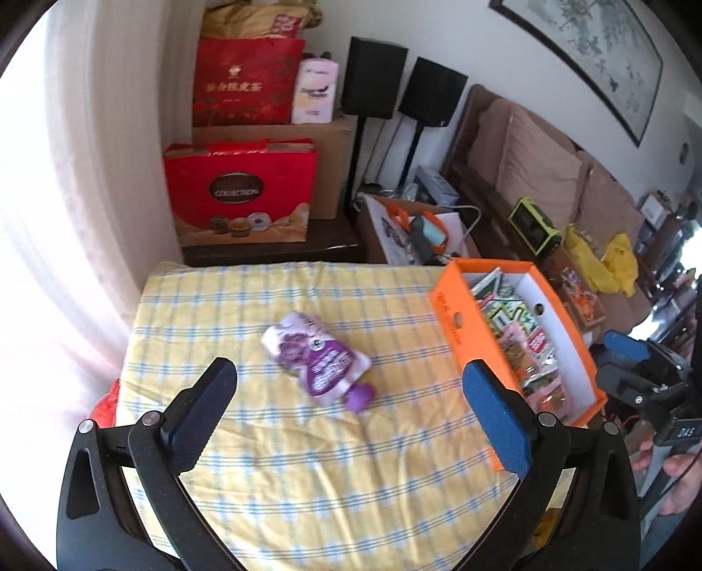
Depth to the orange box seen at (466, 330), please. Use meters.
0.278
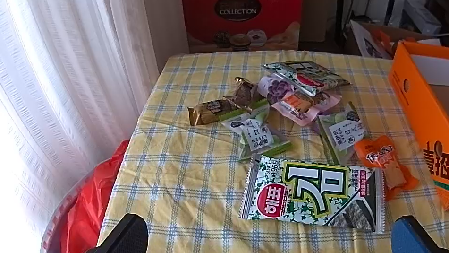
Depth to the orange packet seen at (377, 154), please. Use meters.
0.321
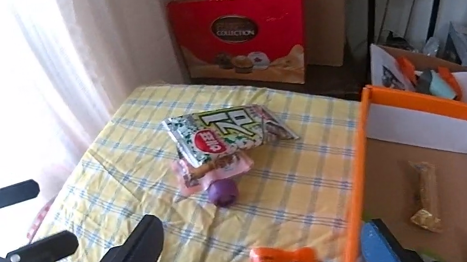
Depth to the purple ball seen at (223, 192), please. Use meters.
0.274
